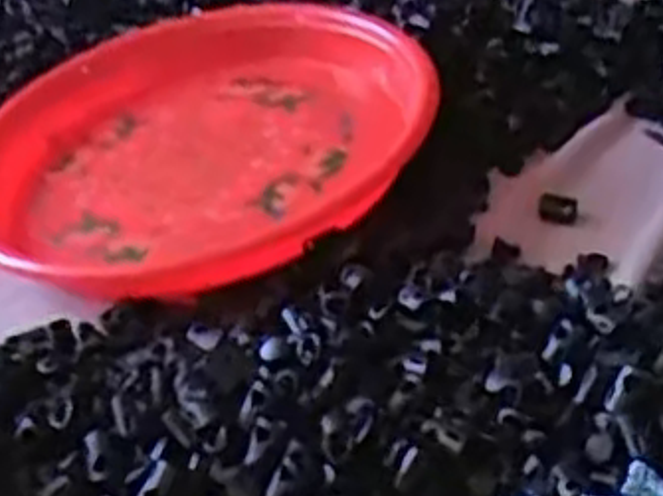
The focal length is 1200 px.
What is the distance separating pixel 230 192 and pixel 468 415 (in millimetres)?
217

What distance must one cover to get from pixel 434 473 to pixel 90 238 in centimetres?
26.0

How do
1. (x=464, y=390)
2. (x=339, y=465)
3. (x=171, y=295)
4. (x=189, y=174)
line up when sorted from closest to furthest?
(x=339, y=465) < (x=464, y=390) < (x=171, y=295) < (x=189, y=174)

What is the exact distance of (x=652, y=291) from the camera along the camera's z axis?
53.7cm

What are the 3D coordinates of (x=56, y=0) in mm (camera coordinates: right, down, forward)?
(-180, -163, 824)

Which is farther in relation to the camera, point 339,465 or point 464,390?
point 464,390

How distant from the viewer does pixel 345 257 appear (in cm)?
55.9

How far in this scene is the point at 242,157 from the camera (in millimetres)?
660

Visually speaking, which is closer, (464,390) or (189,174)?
(464,390)

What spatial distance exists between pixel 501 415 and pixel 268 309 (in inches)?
5.34

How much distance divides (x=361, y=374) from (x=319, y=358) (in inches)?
0.75

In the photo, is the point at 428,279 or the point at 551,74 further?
the point at 551,74

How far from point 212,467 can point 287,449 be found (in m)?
0.036

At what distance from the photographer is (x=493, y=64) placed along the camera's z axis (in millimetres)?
693

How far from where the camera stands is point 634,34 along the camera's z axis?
0.704m

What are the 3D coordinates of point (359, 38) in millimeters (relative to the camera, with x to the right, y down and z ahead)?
(17, -122, 703)

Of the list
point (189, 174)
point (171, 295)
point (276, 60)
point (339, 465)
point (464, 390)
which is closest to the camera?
point (339, 465)

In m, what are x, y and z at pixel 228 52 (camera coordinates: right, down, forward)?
(-0.059, -0.115, 0.717)

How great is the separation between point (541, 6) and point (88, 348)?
347mm

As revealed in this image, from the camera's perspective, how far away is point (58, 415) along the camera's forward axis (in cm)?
49.0

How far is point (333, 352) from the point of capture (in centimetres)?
49.9

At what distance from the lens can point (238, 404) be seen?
0.472 meters

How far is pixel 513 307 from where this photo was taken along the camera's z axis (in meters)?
0.517
